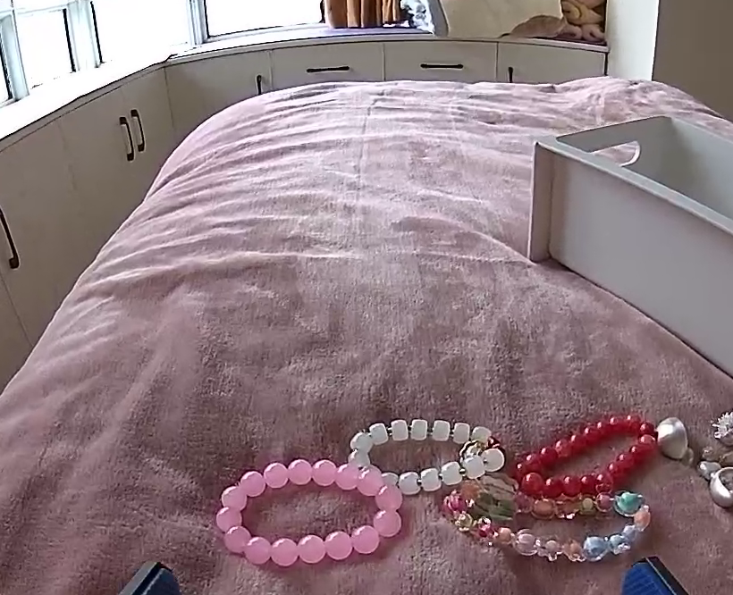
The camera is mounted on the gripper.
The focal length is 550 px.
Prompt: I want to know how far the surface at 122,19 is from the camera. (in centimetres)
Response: 211.5

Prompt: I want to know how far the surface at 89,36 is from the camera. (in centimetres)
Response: 209.8

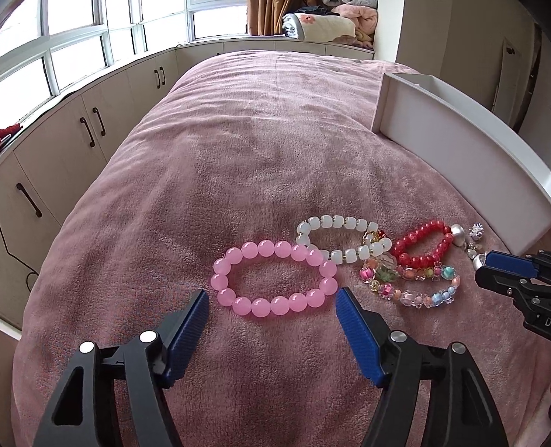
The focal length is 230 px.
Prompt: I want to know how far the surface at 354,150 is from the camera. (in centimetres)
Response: 24.3

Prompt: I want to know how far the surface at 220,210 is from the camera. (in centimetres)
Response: 17.8

